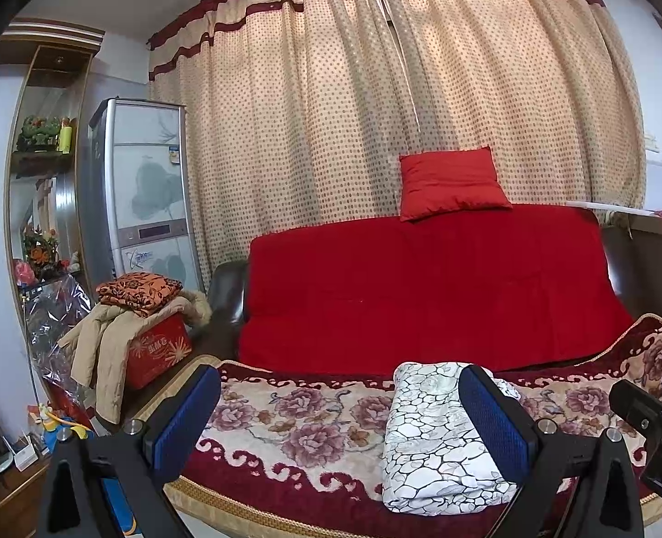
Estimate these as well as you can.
Which one is less deep in the scene, the spot at [461, 218] or the spot at [97, 275]?
spot at [461, 218]
i need the depth for the spot at [402, 418]
Answer in cm. Digits only.
45.6
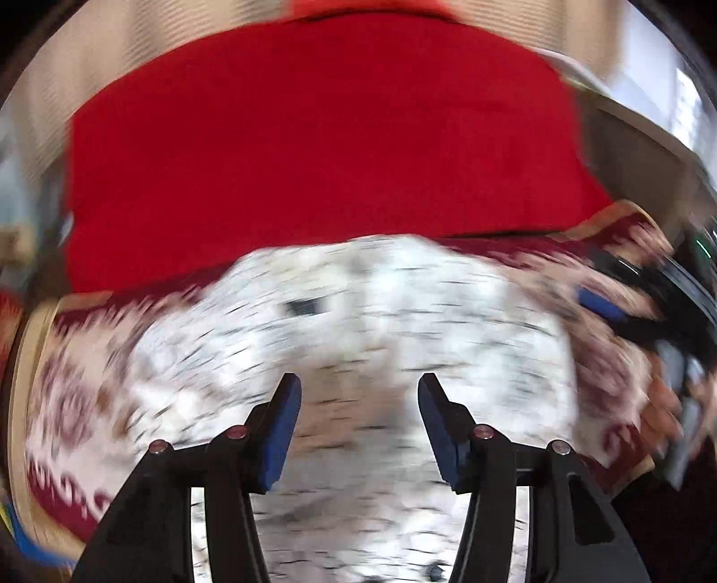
Which one is less deep in the scene, the spot at [462, 515] or the spot at [445, 107]?
spot at [462, 515]
i need the depth for the spot at [260, 123]
Answer in cm. Digits only.
36.3
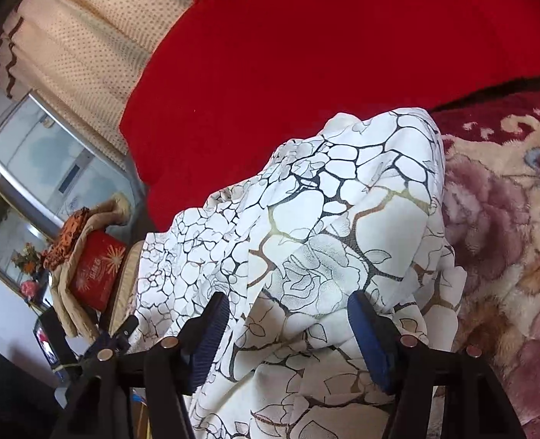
Which one is less deep in the scene, the spot at [169, 114] or the spot at [160, 392]?
spot at [160, 392]
i need the depth for the spot at [425, 126]
Answer in cm. Digits only.
12.2
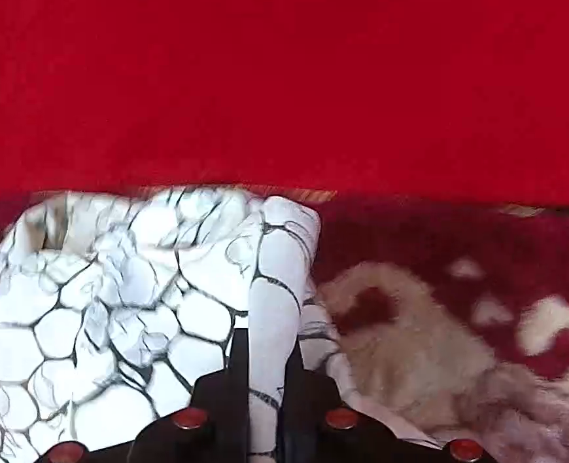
Which one is less deep in the scene, the spot at [565, 12] or the spot at [219, 163]?
spot at [565, 12]
i need the depth for the spot at [387, 21]
Answer in cm. Digits only.
21.7
